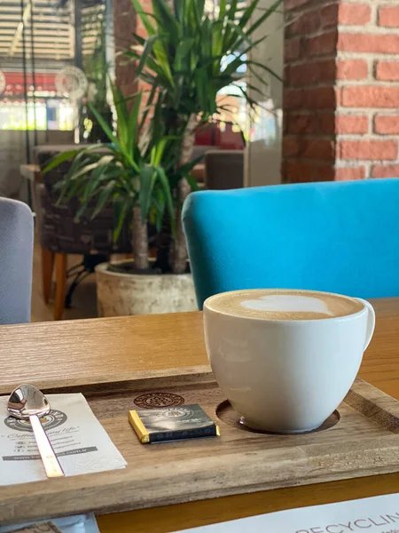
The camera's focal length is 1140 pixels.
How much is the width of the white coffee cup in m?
approx. 0.108 m

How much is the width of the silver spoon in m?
approx. 0.025 m

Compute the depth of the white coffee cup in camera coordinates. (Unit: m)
approx. 0.804 m

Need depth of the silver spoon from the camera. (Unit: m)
approx. 0.843 m

